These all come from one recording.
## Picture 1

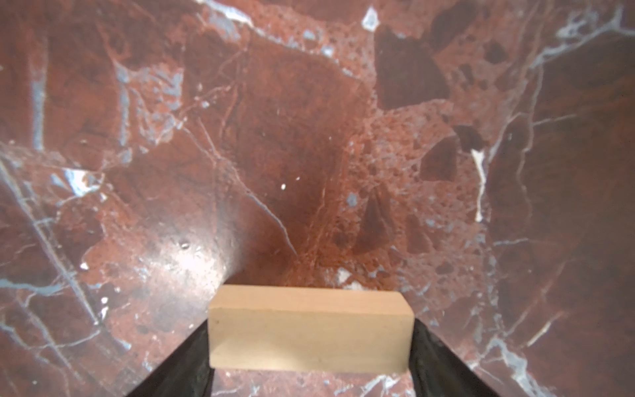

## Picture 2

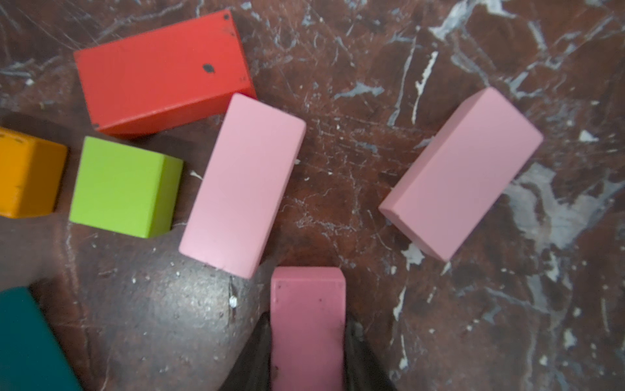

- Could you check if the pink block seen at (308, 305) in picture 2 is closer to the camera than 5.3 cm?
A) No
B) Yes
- A
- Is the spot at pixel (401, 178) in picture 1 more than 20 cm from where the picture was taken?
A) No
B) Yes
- A
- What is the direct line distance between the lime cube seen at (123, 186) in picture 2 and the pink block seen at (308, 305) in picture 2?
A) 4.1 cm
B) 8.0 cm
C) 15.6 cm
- B
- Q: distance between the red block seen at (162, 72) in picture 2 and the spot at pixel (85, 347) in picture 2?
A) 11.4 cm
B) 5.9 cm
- A
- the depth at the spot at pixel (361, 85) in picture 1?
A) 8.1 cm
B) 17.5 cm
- A
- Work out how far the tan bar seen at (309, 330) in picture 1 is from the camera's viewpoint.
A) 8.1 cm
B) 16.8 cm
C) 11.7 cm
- A
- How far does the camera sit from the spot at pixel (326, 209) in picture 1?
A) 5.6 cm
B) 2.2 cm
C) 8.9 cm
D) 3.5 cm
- C
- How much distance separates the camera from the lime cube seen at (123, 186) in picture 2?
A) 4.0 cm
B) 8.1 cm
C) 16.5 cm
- B
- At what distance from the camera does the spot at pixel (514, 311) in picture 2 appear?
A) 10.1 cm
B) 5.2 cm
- A
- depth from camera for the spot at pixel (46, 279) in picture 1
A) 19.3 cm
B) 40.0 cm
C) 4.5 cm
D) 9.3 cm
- D
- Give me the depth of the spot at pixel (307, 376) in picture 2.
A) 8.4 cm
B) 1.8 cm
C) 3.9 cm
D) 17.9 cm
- A
